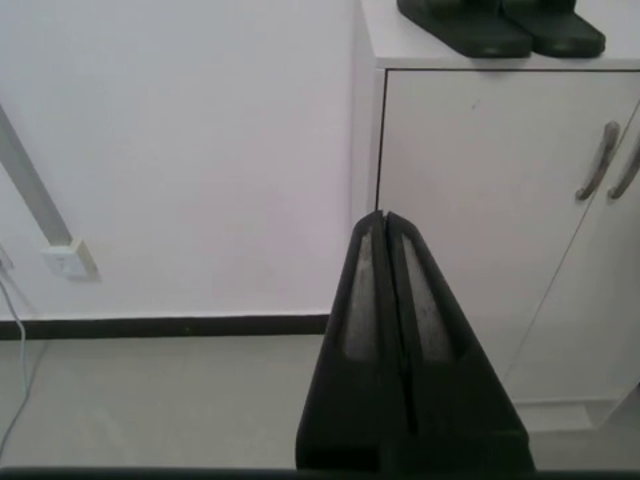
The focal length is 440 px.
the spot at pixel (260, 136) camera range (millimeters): 630
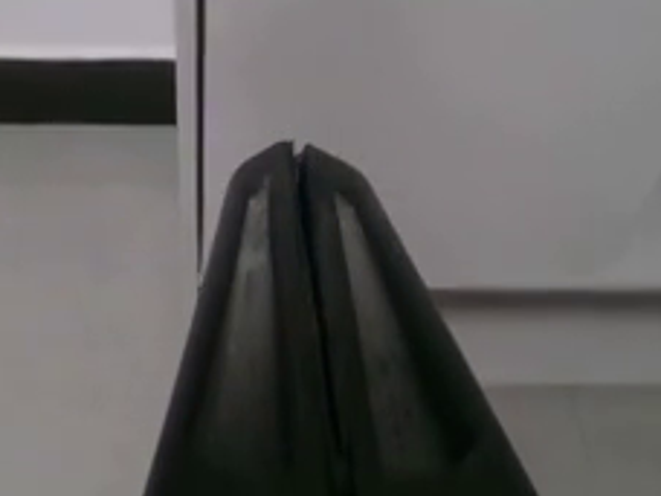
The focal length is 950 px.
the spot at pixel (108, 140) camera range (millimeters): 665
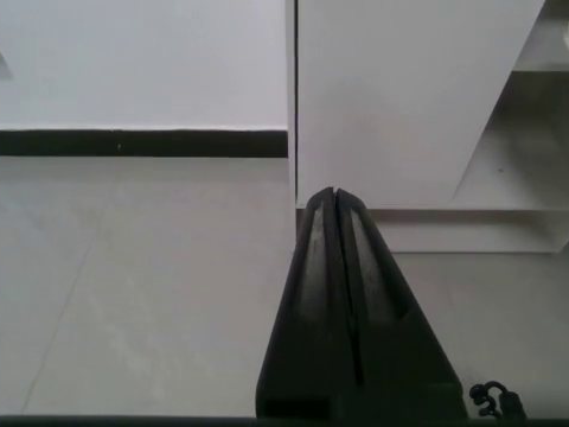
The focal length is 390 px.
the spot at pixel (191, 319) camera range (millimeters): 553
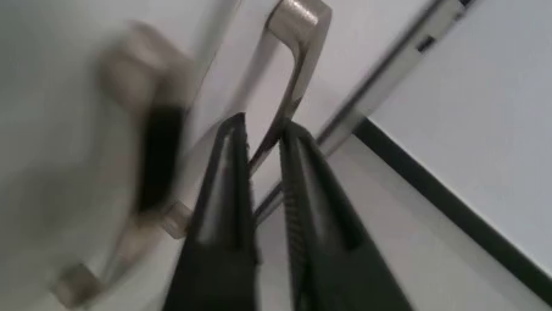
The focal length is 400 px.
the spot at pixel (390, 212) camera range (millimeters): 984
